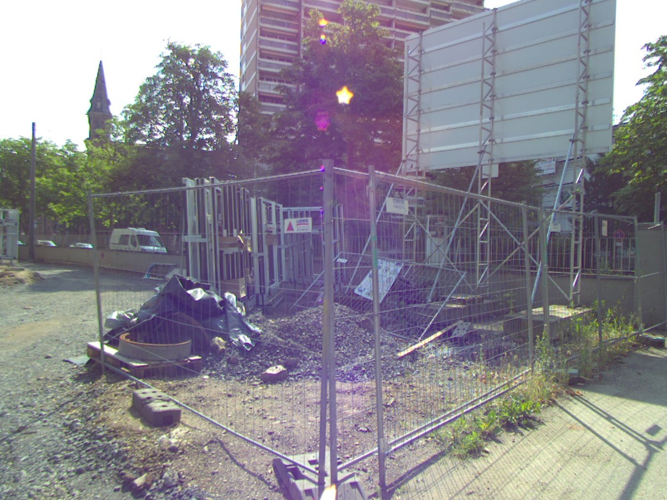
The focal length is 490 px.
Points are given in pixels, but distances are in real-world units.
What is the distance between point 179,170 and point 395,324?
22.1 m

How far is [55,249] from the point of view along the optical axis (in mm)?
31702

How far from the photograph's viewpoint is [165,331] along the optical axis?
5.73 metres

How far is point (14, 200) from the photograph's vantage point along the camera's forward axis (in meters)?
48.6

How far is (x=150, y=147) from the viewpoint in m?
26.9

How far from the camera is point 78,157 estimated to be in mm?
35295

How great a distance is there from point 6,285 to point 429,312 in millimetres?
14035

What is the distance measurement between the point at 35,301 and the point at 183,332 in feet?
28.5

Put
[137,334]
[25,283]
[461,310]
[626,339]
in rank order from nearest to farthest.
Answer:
[137,334]
[626,339]
[461,310]
[25,283]

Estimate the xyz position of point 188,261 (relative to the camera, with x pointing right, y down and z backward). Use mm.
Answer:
(-2295, 173, -7765)

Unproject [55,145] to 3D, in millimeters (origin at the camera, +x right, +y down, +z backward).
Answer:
(-28019, -10154, -48976)

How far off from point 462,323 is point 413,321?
113 cm

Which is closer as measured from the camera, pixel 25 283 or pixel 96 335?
pixel 96 335

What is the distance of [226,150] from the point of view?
2574 centimetres

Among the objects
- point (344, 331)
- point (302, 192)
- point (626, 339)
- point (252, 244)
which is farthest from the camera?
point (302, 192)

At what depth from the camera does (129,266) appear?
80.3 ft

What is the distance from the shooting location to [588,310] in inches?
368

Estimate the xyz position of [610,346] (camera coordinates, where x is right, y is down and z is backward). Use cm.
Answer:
(410, 138, -746)

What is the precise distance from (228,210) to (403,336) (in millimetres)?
3794

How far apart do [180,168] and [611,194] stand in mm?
26275

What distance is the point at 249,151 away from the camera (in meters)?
29.0

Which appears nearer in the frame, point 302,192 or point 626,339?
point 626,339
